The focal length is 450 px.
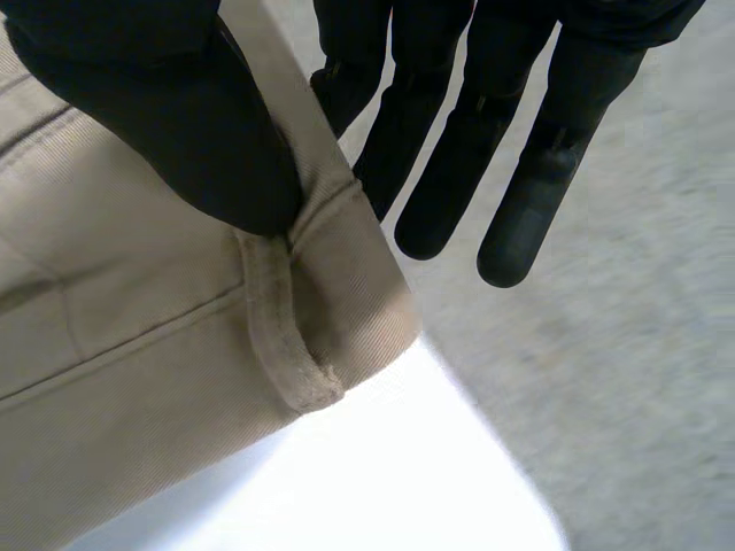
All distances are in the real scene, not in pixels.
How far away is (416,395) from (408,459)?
100 millimetres

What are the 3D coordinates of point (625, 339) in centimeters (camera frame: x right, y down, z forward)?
(32.6, 8.4, 56.0)

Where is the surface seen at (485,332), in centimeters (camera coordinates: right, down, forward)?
(17.0, 8.5, 63.4)

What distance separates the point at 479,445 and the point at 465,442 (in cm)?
3.7

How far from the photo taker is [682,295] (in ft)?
1.727

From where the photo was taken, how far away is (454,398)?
24.58 inches

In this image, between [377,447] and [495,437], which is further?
[495,437]

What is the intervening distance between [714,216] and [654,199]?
0.206 feet

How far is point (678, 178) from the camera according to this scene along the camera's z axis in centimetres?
50.8

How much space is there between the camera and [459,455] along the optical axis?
547 mm

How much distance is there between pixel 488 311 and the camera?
0.626m

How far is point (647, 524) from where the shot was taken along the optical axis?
58.9cm

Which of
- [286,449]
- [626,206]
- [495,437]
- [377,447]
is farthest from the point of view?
[495,437]

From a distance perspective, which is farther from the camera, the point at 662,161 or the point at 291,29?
the point at 291,29

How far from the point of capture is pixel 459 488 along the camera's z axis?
505mm

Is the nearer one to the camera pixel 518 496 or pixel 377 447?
pixel 377 447

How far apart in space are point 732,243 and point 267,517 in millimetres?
550

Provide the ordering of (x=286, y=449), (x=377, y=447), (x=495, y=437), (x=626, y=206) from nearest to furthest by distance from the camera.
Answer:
(x=286, y=449), (x=377, y=447), (x=626, y=206), (x=495, y=437)

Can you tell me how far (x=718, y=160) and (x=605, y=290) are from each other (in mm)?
184

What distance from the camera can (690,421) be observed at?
1.791 ft

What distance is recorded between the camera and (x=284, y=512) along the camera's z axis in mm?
320

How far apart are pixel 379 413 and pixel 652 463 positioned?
0.379m

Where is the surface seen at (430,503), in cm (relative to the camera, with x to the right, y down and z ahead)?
(6.6, 23.1, 44.9)
